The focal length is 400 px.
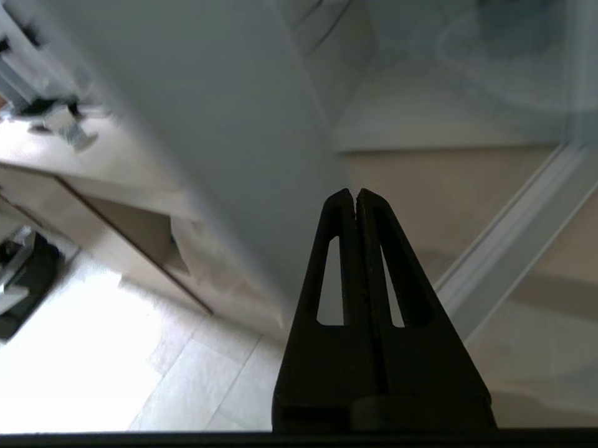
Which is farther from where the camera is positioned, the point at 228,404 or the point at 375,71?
the point at 228,404

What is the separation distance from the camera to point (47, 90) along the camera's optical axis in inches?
55.56

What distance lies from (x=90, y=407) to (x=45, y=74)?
4.479ft

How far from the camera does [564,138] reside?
41.9 cm

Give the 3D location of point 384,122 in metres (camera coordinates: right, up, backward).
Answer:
(0.122, 0.144, -0.572)

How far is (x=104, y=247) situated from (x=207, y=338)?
561 mm

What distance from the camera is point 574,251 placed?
39.2 cm

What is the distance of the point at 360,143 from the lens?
598 mm

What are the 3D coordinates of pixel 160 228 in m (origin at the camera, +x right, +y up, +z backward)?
(-0.480, -0.014, -1.441)

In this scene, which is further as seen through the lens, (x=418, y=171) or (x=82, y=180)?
(x=82, y=180)

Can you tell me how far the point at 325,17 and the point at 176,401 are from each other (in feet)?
5.004

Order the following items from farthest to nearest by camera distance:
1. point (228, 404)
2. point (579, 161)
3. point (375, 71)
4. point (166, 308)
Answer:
point (166, 308)
point (228, 404)
point (375, 71)
point (579, 161)

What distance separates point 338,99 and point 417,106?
12.6cm

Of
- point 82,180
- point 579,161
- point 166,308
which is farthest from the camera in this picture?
point 166,308

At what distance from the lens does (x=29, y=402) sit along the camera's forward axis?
78.52 inches

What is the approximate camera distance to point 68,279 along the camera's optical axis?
249.7cm

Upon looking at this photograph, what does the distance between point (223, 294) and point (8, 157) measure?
2.959ft

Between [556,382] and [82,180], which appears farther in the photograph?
[82,180]

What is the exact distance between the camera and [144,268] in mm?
1618

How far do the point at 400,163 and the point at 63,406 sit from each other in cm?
200.3

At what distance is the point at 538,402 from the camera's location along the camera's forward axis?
28.89 inches

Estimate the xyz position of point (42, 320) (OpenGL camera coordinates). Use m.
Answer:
(-1.438, -0.545, -2.353)

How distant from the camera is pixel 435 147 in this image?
0.555 meters
